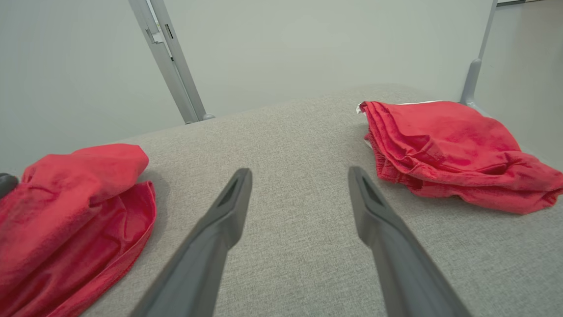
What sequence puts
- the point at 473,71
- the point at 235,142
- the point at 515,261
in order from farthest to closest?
the point at 473,71 → the point at 235,142 → the point at 515,261

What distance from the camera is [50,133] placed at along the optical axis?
0.694 metres

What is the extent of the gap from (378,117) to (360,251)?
5.35 inches

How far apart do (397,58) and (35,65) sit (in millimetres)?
1014

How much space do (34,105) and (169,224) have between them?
28.23 inches

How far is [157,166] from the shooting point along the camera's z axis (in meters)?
0.329

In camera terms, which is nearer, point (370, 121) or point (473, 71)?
point (370, 121)

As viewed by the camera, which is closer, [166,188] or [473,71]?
[166,188]

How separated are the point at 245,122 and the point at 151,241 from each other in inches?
9.10

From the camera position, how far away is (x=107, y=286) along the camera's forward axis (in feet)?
0.642

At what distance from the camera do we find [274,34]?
66.5 cm

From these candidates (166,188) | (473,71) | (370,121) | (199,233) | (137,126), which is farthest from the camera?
(473,71)

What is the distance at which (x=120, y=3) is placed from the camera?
560mm

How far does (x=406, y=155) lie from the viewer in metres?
0.197

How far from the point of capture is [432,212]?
209mm

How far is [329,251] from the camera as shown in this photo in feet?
0.645

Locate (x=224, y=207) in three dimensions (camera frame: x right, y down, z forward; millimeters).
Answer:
(-20, 17, 86)

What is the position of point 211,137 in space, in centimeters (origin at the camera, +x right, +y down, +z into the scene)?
(-10.7, -3.2, 37.7)

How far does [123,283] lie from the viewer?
202 millimetres

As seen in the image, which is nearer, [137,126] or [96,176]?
[96,176]

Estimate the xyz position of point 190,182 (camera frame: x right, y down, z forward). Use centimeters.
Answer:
(-10.6, 2.8, 28.8)

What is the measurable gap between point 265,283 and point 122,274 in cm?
12.2

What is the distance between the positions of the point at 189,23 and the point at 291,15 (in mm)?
267
